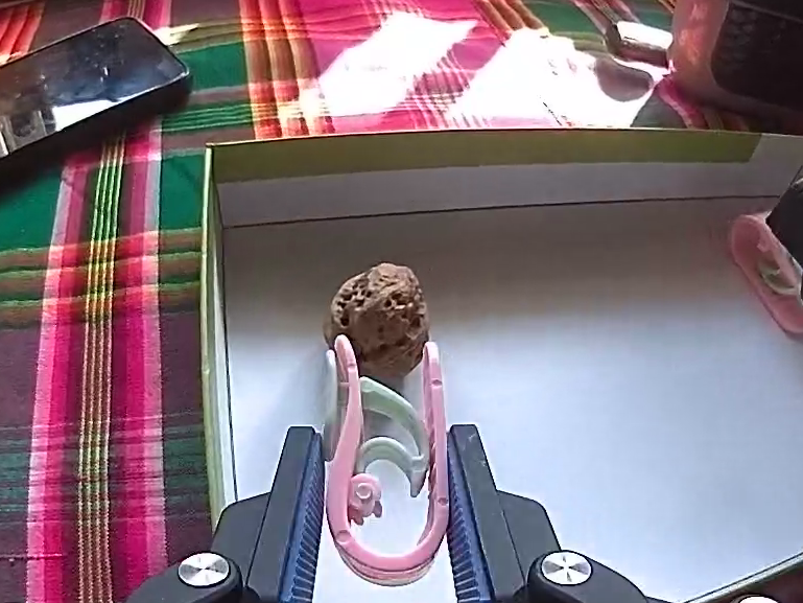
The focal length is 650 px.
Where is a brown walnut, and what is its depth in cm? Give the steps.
Position in the image: (379, 320)
Edge pixels: (333, 296), (426, 341)
Size in pixels = sqrt((426 - 333)**2 + (341 - 296)**2) = 103 px
Actual size ~ 2.6 cm
Depth = focal length * actual size / size in pixels = 650 * 2.6 / 103 = 16.4 cm
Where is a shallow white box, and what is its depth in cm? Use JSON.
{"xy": [608, 367], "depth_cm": 18.4}
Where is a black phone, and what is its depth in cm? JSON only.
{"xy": [14, 121], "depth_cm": 21.8}
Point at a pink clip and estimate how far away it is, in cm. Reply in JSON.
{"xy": [370, 503], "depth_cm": 11.2}
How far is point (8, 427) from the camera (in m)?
0.16
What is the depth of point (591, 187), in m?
0.22
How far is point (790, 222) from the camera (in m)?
0.15
